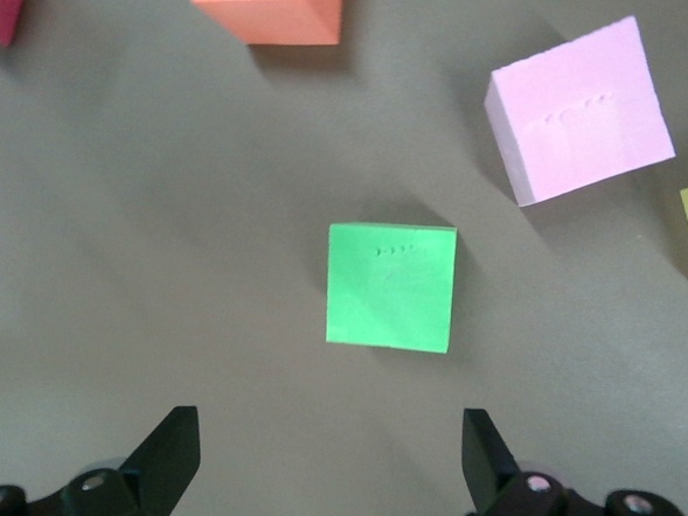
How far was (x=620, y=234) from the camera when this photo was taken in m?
0.25

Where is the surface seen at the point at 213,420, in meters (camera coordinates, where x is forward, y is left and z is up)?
(0.320, 0.092, -0.115)

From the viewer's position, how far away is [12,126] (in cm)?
33.9

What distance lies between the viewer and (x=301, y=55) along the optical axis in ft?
0.93

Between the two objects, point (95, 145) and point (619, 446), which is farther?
point (95, 145)

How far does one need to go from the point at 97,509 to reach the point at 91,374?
28.6cm

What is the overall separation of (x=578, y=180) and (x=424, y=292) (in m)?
0.09

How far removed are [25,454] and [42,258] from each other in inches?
6.32

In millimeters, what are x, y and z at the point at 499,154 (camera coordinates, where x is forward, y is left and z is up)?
(260, -90, 60)

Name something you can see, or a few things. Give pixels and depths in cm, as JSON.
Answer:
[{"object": "green block", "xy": [391, 287], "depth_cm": 22.1}]

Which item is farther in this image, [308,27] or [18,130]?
[18,130]

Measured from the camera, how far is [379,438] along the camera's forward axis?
0.29 metres

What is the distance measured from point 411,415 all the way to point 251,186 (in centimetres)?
18.0

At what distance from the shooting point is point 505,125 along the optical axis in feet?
0.70

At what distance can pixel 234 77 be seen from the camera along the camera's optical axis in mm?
294

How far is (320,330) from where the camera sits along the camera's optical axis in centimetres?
29.6

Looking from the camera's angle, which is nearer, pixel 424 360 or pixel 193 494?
pixel 424 360

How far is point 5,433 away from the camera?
0.37m
